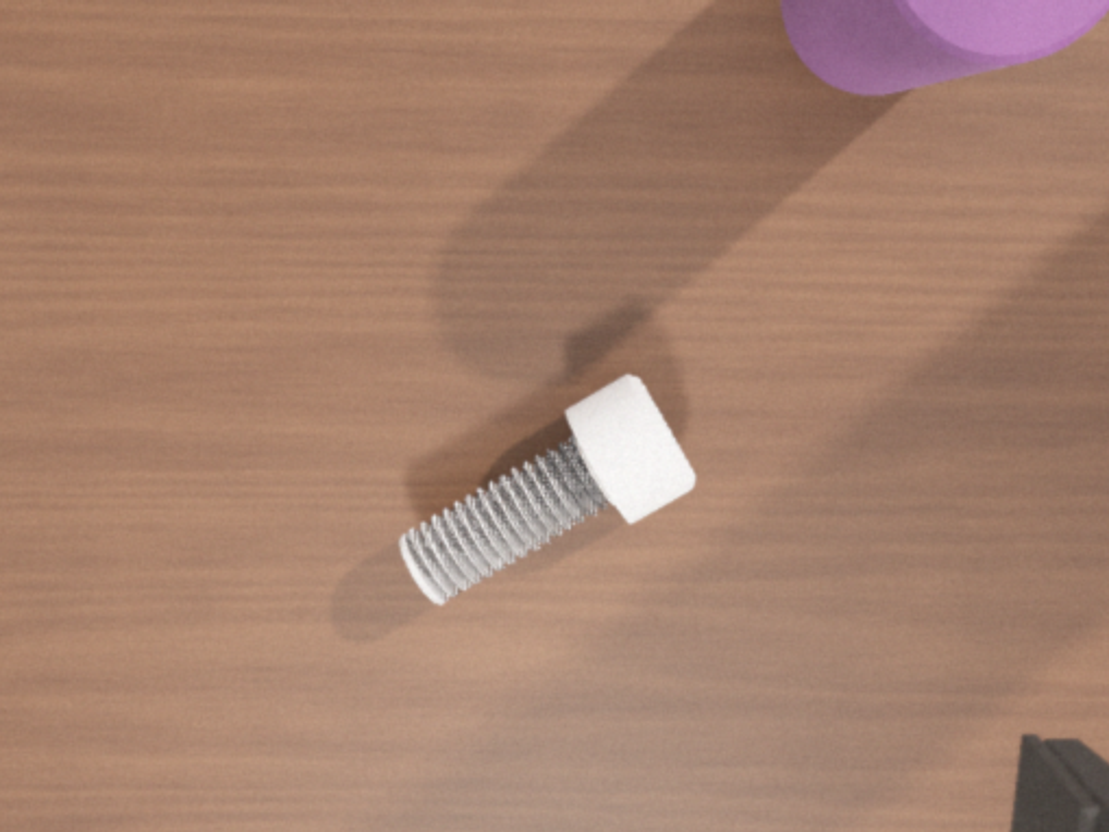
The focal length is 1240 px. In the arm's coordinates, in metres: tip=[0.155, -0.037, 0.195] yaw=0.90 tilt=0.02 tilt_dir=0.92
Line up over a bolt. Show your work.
Bolt: at (556, 491)
Where the gripper would land: (501, 468)
Error right in the picture ~ 0.010 m
Error up in the picture ~ 0.000 m
Picture right, in the arm's axes = (cos(yaw), sin(yaw)) = (cos(0.90), sin(0.90)) = (0.622, 0.783)
Picture up, in the arm's axes = (-sin(yaw), cos(yaw)) = (-0.783, 0.622)
Move = error right * picture right + error up * picture up = 0.010 * (0.622, 0.783) + 0.000 * (-0.783, 0.622) = (0.006, 0.008) m
New position = tip + move = (0.155, -0.037) + (0.006, 0.008) = (0.161, -0.029) m
Length of the move = sqrt(0.006**2 + 0.008**2) = 0.010 m
Lined up already (within 0.02 m)? 0.010 < 0.02, so yes
